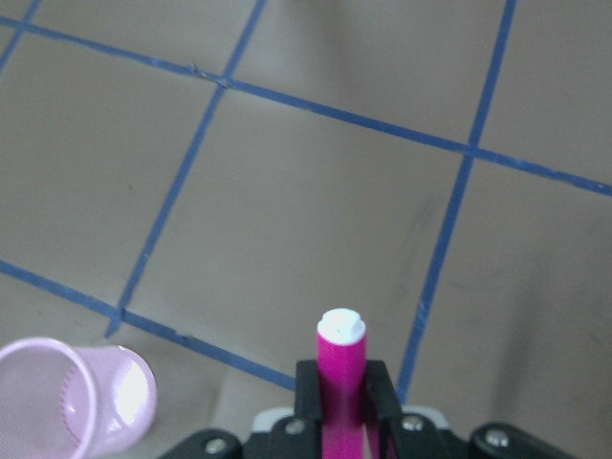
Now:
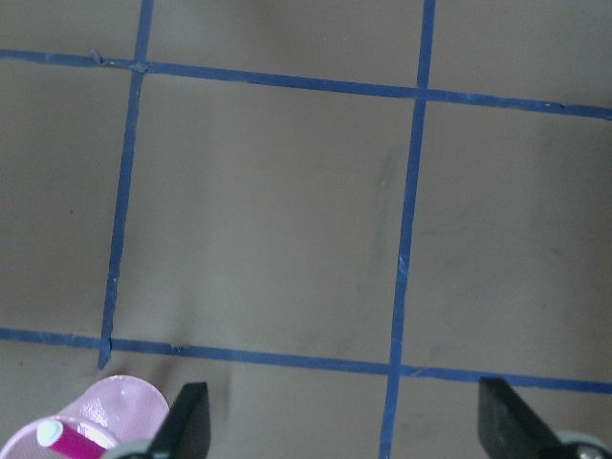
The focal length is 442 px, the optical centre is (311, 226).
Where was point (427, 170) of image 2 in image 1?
[465, 223]
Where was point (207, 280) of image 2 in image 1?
[227, 277]
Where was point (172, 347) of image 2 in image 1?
[177, 334]
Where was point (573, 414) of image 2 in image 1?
out of view
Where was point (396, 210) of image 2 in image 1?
[425, 254]
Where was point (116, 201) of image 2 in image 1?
[170, 187]
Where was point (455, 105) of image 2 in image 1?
[504, 168]
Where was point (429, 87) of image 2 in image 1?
[480, 146]
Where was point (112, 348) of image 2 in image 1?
[122, 320]
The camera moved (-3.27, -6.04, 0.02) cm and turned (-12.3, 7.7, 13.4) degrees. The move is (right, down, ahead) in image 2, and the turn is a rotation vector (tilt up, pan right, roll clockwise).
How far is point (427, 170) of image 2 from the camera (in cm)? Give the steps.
In image 1: (465, 223)
Lens distortion: small
With the camera's turn undone = (465, 223) rotated by (12.3, -7.7, -13.4) degrees = (389, 100)
Parallax in y = 100 - 170 = -70 px
Pixels from centre = 100 - 226 = -126 px
Depth = (focal length * move down - pixels from centre * move ahead) / parallax = (442 * (-6.04) - (-126) * 0.02) / (-70) = (-2669.68 - (-2.52)) / (-70) = -2667.16 / (-70) = 38.1 cm
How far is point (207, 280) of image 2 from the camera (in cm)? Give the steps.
In image 1: (227, 277)
Lens distortion: small
With the camera's turn undone = (227, 277) rotated by (12.3, -7.7, -13.4) degrees = (168, 208)
Parallax in y = 208 - 280 = -72 px
Pixels from centre = 208 - 226 = -18 px
Depth = (focal length * move down - pixels from centre * move ahead) / parallax = (442 * (-6.04) - (-18) * 0.02) / (-72) = (-2669.68 - (-0.36)) / (-72) = -2669.32 / (-72) = 37.1 cm
